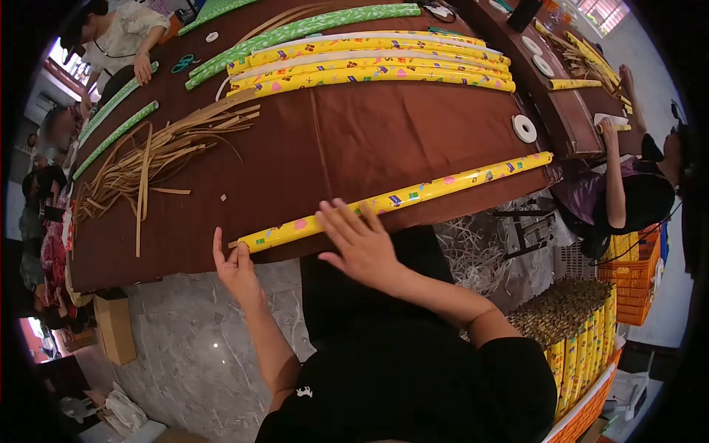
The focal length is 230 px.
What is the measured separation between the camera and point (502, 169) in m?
0.369

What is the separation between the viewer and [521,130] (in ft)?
1.315

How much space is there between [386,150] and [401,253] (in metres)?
0.268

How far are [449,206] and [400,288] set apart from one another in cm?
17.9

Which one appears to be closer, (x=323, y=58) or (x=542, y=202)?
(x=323, y=58)

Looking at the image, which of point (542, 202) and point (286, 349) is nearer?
point (286, 349)

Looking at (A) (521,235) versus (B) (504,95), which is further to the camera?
(A) (521,235)

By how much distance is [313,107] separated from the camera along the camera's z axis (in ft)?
1.334

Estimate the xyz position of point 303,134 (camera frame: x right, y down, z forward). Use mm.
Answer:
(-97, -167, 400)

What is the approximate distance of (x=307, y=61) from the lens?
0.390m

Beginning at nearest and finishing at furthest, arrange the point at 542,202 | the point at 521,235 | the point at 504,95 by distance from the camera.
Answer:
the point at 504,95 → the point at 542,202 → the point at 521,235

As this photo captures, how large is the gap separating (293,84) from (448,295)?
0.484 meters

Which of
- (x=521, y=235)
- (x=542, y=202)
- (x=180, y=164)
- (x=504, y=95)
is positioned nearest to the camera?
(x=180, y=164)

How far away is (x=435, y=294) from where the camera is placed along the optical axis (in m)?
0.324

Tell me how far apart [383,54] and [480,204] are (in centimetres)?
38.6

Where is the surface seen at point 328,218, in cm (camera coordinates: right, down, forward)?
(-3.8, -0.6, 34.5)

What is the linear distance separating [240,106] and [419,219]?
0.440m

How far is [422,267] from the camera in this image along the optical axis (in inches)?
22.07

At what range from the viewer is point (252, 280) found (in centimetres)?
32.2

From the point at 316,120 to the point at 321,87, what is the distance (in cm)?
8.4

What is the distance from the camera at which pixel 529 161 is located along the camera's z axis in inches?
14.57

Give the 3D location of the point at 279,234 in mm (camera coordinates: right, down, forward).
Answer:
(-120, 19, 350)

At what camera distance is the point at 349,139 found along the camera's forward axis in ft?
1.311
